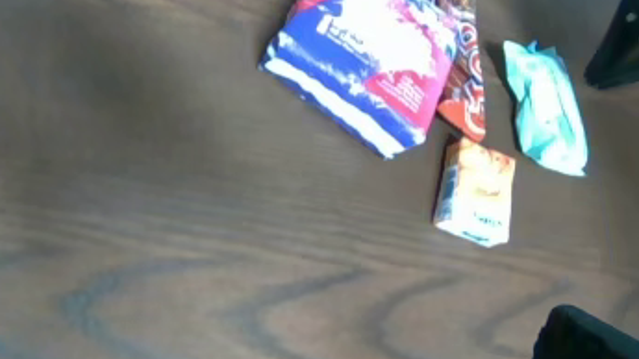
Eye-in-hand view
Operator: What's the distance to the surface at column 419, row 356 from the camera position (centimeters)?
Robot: approx. 46.8 centimeters
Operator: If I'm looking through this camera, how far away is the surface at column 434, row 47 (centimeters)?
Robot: approx. 50.2 centimeters
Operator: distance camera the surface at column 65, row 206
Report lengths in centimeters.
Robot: approx. 37.4 centimeters
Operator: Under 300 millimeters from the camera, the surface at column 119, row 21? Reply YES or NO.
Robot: NO
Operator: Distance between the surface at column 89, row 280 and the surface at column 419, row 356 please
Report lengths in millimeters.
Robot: approx. 246 millimeters
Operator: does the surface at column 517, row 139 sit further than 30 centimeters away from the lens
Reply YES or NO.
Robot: YES
